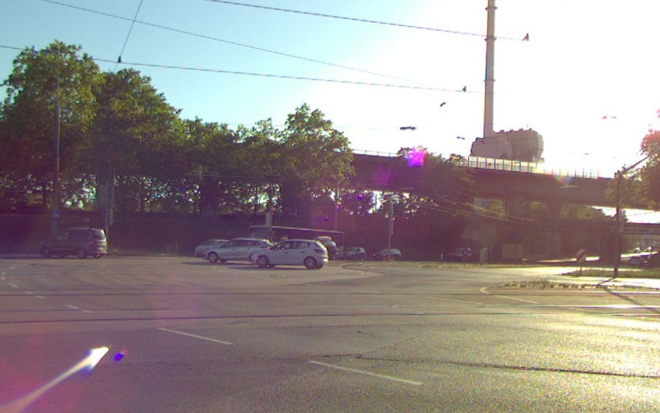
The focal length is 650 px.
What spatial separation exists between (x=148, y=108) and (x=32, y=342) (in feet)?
187

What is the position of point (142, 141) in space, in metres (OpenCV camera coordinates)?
(-16.97, -5.64, 57.69)

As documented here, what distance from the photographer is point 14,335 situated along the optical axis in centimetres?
801

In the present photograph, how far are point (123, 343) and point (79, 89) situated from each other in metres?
55.0

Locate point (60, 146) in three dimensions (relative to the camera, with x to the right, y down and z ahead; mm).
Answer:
(-23409, -5023, 54816)

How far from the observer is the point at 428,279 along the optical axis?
20.5 meters

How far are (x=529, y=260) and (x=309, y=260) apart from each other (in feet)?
144

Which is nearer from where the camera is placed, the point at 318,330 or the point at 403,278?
the point at 318,330

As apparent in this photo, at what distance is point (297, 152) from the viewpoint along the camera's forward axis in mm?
80089

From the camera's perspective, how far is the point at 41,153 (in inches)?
2167

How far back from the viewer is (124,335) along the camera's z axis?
8.26 meters

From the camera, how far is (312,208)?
78.1m

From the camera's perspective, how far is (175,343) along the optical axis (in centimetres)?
799

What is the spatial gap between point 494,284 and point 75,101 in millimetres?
46891

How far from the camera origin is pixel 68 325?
9.05 meters

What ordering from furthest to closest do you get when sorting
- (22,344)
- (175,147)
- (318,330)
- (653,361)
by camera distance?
1. (175,147)
2. (318,330)
3. (653,361)
4. (22,344)

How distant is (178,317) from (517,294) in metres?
8.85

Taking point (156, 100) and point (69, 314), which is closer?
point (69, 314)

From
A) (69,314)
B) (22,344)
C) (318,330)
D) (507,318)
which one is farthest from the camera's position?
(507,318)

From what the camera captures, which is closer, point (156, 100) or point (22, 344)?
point (22, 344)

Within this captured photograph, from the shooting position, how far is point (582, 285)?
19115mm

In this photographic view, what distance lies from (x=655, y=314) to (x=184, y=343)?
9.34m

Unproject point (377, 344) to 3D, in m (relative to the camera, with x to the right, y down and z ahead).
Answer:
(0.60, 1.71, 8.36)
